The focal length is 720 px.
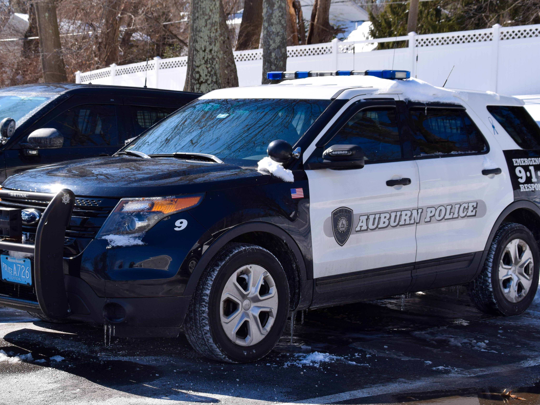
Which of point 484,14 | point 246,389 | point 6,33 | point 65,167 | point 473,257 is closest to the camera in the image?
point 246,389

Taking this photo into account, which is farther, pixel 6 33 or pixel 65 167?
pixel 6 33

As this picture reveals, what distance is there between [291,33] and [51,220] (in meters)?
26.1

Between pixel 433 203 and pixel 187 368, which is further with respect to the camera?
pixel 433 203

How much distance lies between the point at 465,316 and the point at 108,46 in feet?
88.7

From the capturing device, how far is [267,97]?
552 cm

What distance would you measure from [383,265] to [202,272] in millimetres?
1585

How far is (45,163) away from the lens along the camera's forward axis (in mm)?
6680

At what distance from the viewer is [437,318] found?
6.19 meters

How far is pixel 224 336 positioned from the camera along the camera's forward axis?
14.5ft

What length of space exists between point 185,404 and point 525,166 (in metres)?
3.98

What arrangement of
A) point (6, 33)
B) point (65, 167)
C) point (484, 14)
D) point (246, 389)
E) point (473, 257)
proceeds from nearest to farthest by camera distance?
point (246, 389), point (65, 167), point (473, 257), point (484, 14), point (6, 33)

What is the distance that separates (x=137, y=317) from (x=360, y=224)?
174cm

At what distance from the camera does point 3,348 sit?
474 centimetres

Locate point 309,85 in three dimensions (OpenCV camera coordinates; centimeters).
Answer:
(31, -91, 557)

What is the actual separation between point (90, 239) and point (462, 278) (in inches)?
125

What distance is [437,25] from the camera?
89.8 feet

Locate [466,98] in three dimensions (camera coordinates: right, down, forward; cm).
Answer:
(168, -89, 616)

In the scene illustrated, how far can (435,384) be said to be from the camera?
432 cm

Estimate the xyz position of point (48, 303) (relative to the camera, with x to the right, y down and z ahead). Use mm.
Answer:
(-1296, 593, 4171)

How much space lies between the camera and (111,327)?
425cm

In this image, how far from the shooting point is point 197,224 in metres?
4.29
